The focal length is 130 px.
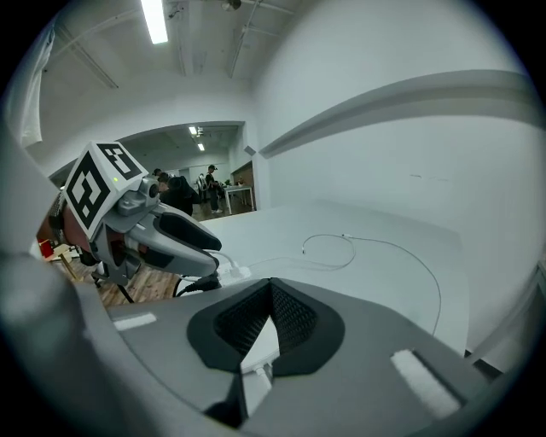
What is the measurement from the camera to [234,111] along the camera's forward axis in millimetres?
2025

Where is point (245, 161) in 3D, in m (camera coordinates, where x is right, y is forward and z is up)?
(-0.876, 3.635, 1.635)

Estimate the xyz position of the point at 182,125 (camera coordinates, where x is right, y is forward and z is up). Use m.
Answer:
(-1.694, 1.775, 1.688)

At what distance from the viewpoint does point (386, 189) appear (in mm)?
676

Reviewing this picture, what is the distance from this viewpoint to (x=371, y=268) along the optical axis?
0.261m

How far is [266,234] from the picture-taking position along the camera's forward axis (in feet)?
1.691

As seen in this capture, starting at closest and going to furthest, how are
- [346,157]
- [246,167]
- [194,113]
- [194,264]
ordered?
[194,264] → [346,157] → [194,113] → [246,167]

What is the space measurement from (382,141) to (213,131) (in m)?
5.187

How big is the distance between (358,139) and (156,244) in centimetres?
117.4

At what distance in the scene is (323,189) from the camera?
1228 millimetres

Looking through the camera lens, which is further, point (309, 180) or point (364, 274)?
point (309, 180)

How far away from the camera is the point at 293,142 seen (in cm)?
153.1

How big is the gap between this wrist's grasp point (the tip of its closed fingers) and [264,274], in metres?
0.209

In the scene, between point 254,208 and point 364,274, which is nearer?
point 364,274

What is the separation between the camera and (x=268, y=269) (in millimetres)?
313

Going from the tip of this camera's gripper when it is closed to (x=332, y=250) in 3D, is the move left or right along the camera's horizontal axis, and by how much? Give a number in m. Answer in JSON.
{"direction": "right", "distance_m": 0.182}

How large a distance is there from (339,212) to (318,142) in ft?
2.764

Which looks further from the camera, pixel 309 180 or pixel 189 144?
pixel 189 144

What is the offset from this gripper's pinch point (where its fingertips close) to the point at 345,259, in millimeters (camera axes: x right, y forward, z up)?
(202, 207, -65)

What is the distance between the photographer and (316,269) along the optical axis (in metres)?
0.294

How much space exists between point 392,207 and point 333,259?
712mm

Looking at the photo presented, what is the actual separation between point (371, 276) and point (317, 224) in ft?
1.164

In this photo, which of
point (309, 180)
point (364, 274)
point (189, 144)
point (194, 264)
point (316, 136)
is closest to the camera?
point (194, 264)

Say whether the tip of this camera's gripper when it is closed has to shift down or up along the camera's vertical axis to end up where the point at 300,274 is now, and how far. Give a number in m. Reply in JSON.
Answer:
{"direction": "down", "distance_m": 0.086}

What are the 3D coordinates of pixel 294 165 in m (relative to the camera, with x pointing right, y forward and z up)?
(0.270, 1.618, 0.674)

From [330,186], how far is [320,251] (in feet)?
3.122

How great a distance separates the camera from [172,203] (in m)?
1.555
